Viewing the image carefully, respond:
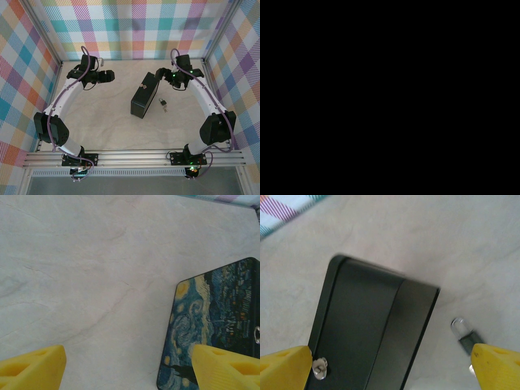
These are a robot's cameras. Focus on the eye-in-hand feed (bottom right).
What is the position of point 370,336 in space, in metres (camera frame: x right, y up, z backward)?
(-0.016, -0.039, -0.144)

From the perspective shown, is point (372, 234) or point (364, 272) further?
point (372, 234)

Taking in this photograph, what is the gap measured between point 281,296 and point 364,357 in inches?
21.30

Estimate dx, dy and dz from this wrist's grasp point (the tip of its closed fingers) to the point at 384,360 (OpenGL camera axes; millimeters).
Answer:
(-6, -35, -72)

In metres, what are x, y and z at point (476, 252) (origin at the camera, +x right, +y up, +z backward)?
(0.143, 0.065, -0.257)

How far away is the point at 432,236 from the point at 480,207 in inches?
3.31

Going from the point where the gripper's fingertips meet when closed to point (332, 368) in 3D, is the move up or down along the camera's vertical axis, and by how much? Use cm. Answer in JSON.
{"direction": "down", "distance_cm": 4.3}

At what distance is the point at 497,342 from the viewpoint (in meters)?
0.239

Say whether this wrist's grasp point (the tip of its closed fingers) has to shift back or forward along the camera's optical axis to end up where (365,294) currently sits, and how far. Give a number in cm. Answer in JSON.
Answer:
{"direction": "forward", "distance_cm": 5.3}

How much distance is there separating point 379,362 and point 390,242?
0.834 ft

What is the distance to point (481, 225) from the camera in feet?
0.834

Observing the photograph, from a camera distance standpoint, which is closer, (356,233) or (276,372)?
(276,372)

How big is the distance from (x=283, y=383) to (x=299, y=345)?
19.25 inches

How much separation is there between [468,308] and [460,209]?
16.9 centimetres

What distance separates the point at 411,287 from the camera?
160 millimetres

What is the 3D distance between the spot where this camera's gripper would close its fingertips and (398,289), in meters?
0.057

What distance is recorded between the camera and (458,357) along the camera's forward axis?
0.264 meters

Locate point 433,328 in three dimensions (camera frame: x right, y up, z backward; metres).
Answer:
(0.081, -0.063, -0.287)

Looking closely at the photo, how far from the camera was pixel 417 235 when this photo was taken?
1.011 ft

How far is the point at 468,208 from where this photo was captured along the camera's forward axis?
265 millimetres

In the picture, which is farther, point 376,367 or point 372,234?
point 372,234

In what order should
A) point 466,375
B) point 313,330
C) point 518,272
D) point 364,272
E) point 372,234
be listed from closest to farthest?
point 364,272 < point 313,330 < point 518,272 < point 466,375 < point 372,234

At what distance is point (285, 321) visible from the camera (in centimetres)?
53.3

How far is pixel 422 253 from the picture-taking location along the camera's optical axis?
0.302 metres

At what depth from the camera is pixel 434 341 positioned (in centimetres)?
28.5

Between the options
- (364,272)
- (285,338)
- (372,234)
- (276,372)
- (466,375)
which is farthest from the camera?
(285,338)

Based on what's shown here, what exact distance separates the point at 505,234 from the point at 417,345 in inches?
9.04
